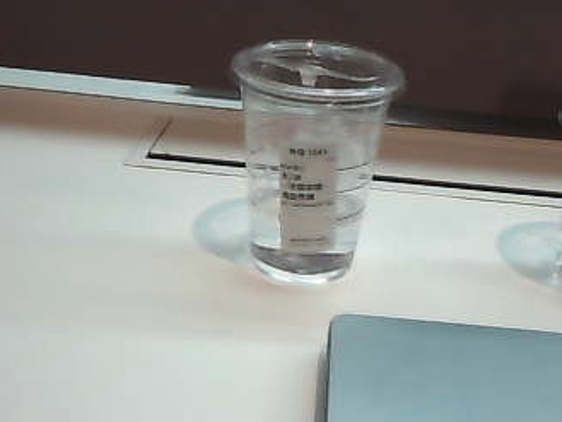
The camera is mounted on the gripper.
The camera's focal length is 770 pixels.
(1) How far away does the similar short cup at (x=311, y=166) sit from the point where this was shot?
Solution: About 41.5 cm
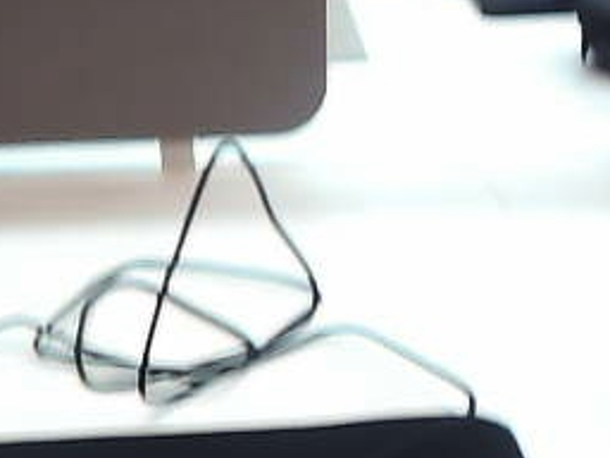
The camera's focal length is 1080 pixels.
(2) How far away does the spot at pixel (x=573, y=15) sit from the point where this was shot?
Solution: About 110.7 cm
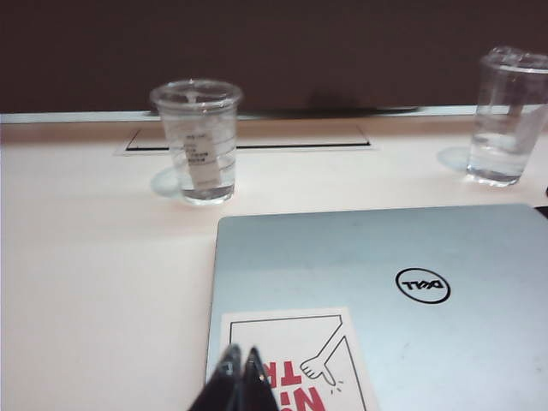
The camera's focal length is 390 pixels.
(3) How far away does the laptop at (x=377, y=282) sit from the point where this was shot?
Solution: About 30.5 cm
